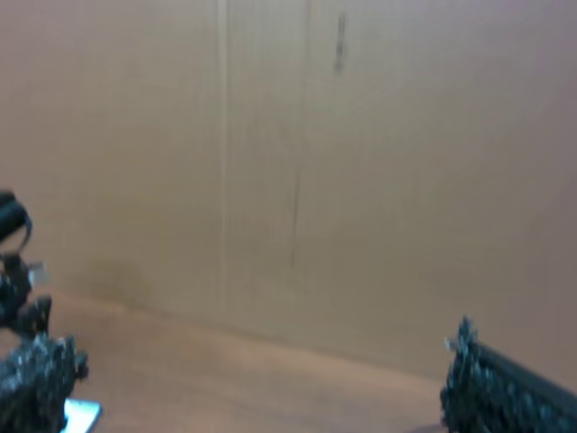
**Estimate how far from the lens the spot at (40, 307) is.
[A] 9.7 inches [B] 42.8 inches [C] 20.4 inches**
[C]

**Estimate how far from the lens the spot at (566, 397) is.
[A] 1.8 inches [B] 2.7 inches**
[B]

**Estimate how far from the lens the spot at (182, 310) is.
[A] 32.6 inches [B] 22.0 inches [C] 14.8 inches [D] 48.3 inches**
[A]

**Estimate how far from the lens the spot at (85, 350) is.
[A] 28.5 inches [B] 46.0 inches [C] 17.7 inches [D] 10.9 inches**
[A]

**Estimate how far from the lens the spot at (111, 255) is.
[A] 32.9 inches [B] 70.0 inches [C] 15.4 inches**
[A]

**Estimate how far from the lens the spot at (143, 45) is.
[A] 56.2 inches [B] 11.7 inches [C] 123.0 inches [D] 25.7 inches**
[D]

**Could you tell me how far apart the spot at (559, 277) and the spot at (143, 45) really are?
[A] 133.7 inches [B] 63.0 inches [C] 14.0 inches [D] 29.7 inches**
[D]

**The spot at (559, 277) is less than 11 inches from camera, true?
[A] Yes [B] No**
[B]

